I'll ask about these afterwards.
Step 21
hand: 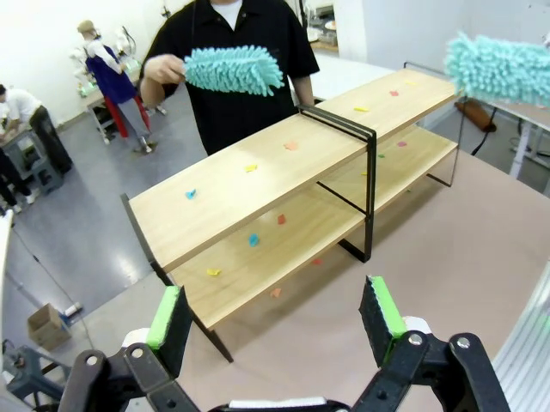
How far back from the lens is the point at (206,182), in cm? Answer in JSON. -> {"estimate_cm": 51.8}
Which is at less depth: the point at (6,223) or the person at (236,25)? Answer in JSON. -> {"estimate": "person at (236,25)"}
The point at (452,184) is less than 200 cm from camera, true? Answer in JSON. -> {"estimate": true}
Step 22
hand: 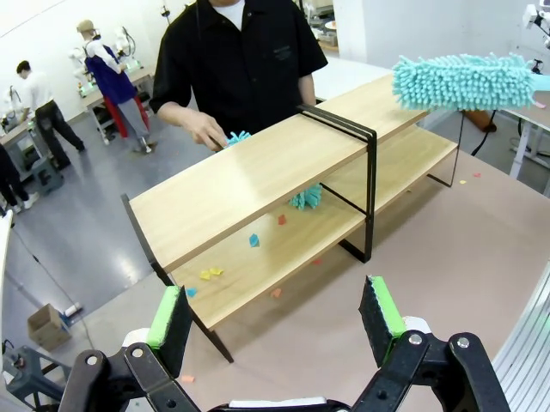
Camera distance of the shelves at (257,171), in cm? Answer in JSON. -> {"estimate_cm": 51.7}
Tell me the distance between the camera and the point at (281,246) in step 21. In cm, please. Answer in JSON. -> {"estimate_cm": 62.2}
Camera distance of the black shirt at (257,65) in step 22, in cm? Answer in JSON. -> {"estimate_cm": 75.2}
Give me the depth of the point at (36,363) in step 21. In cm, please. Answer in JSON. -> {"estimate_cm": 73.2}
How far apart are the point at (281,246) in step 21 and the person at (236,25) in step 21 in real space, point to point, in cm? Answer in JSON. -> {"estimate_cm": 54.3}
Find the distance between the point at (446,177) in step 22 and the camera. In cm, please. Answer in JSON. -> {"estimate_cm": 91.4}
